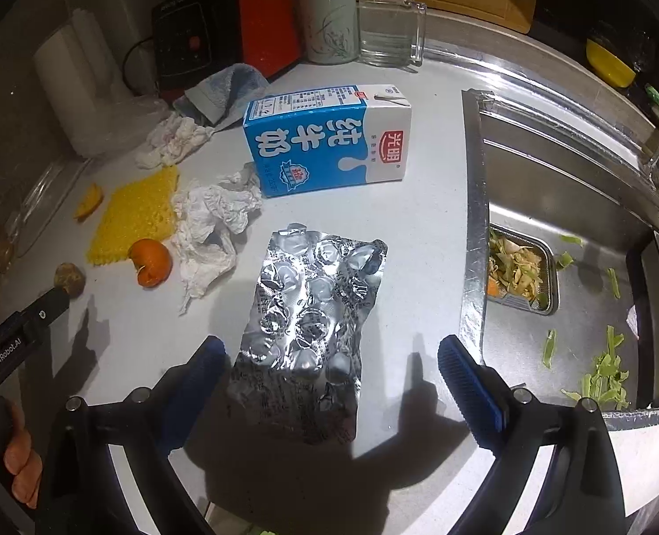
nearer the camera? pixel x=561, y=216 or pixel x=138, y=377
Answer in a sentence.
Looking at pixel x=561, y=216 and pixel x=138, y=377, the camera sits closer to pixel x=138, y=377.
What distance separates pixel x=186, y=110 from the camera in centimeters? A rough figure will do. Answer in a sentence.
The range from the camera to pixel x=186, y=110 is 26 centimeters.
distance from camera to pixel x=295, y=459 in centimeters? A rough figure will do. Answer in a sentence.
By my estimate, pixel x=295, y=459 is 11 centimeters from the camera.
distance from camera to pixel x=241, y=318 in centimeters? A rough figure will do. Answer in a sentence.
Seen from the camera, pixel x=241, y=318 lies at a depth of 15 centimeters.
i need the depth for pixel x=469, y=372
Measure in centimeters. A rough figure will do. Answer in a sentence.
By my estimate, pixel x=469, y=372 is 8 centimeters from the camera.
